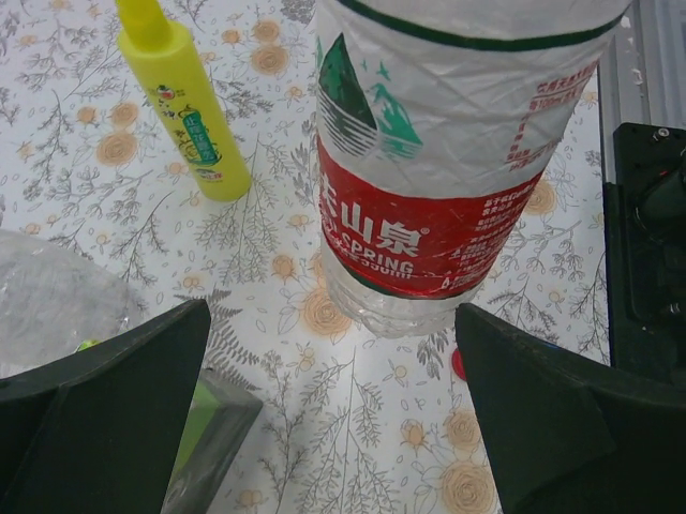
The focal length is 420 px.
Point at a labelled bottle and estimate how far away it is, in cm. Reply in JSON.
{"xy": [158, 48], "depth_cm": 23.6}
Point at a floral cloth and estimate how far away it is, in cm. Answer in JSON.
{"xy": [366, 428], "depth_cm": 32.6}
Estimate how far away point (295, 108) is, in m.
0.426
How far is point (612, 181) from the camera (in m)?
0.398
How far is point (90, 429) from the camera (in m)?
0.081
